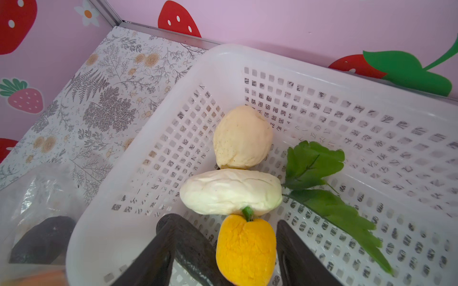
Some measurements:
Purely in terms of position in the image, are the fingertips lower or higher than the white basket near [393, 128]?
lower
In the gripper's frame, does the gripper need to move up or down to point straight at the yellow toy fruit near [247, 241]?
down
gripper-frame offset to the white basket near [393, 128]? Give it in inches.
right 5.6; up 1.3; forward 2.4
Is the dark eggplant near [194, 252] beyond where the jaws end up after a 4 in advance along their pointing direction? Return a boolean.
false
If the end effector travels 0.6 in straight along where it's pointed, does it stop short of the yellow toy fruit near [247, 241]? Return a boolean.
true
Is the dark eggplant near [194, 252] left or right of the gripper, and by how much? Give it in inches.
left 1.4
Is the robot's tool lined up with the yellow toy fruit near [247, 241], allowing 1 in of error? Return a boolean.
false
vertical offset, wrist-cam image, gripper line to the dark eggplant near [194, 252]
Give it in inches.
down 4.1
